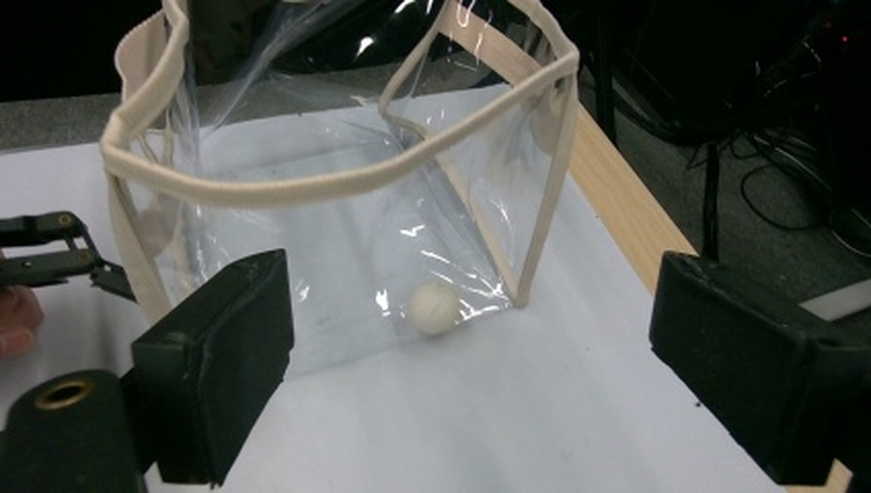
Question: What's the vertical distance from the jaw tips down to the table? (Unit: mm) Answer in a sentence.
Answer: The drop is 230mm.

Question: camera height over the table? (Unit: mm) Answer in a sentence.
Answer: The camera is at 326mm.

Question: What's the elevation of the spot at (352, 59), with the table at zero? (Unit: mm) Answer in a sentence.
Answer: It's 90mm up.

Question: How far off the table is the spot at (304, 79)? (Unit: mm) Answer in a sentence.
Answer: It's 74mm up.

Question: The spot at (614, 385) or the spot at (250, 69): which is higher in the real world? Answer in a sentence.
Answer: It's the spot at (250, 69).

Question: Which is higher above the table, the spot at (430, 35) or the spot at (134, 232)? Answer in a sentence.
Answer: The spot at (134, 232) is higher.

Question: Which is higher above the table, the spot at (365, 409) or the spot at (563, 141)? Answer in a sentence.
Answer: It's the spot at (563, 141).

